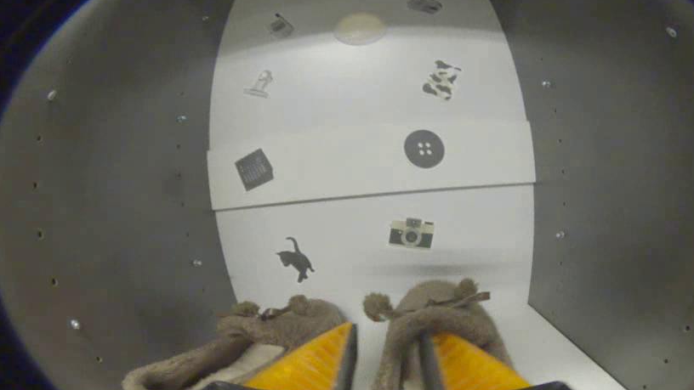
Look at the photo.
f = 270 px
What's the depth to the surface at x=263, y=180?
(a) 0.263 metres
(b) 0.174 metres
a
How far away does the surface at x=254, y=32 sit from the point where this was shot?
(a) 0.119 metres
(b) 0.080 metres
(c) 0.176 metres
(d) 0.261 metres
d
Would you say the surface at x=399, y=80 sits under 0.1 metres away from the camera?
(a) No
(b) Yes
a
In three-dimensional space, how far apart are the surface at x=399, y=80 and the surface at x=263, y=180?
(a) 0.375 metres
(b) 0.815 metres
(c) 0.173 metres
c
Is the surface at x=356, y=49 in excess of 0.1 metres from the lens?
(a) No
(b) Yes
b
